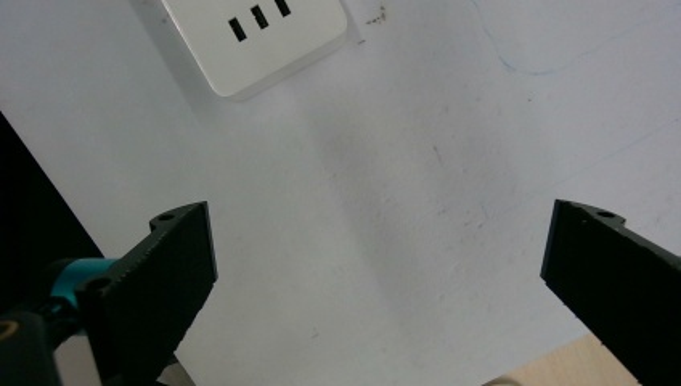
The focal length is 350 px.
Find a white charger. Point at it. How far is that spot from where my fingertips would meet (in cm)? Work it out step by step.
Where the fingertips would meet: pixel (367, 212), depth ≈ 11.2 cm
White charger: pixel (254, 39), depth ≈ 19.3 cm
Forward = object depth − fingertip depth = 19.3 − 11.2 = 8.1 cm
Right of the fingertips ≈ -5.6 cm
Down from the fingertips ≈ -9.1 cm
Total distance = √(forward² + right² + down²) = √(8.1² + (-5.6)² + (-9.1)²) = 13.4 cm
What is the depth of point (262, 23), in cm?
19.2
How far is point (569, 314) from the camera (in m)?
0.262
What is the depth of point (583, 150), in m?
0.240
